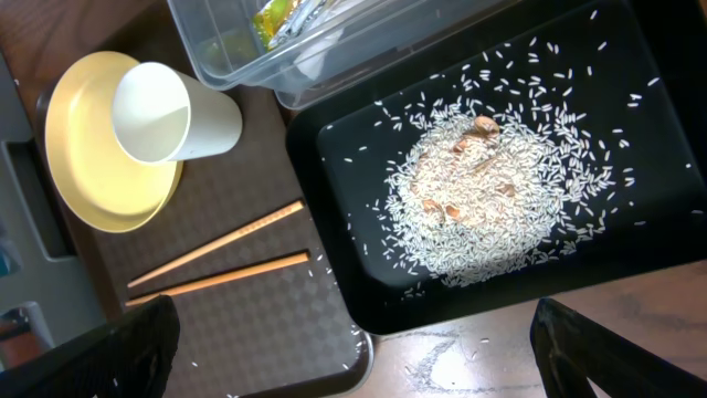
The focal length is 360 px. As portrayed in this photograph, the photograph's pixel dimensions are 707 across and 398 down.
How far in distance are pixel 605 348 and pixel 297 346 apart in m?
0.32

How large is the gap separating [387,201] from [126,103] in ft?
0.73

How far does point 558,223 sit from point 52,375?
0.29 meters

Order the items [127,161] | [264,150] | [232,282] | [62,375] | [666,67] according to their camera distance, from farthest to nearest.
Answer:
[127,161] → [232,282] → [264,150] → [666,67] → [62,375]

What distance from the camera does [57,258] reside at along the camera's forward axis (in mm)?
406

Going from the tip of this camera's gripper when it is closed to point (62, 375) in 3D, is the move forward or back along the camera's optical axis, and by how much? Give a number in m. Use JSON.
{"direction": "back", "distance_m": 0.034}

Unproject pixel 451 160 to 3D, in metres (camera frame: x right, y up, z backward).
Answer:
(0.080, 0.028, -0.283)

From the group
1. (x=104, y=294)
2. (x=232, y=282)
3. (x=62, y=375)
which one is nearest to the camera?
(x=62, y=375)

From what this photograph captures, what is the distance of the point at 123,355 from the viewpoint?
0.243 feet

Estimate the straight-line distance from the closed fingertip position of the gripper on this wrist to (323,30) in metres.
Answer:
0.20

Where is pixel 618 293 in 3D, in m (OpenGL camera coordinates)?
(0.197, -0.071, -0.260)

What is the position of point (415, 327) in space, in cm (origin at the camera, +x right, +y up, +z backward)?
(5.0, -9.9, -27.0)

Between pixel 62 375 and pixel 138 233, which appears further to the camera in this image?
pixel 138 233

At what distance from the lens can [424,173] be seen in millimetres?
291

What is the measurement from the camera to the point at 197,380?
389 mm

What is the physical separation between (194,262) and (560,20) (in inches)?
15.21

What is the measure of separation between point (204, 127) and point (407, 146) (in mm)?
161

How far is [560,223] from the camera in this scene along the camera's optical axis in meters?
0.26

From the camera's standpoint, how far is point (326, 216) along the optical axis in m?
0.31

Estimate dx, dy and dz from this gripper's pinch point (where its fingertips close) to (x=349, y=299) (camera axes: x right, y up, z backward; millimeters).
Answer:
(0, -50, -205)

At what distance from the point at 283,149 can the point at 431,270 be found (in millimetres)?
168

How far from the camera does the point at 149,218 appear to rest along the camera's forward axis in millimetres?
368

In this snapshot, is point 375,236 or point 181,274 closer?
point 375,236

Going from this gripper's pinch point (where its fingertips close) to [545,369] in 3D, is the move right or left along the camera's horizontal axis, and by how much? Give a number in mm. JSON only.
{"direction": "right", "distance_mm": 49}

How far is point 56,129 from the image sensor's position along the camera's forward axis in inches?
15.66

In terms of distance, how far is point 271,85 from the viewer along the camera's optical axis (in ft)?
0.91

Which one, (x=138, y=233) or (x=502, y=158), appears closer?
(x=502, y=158)
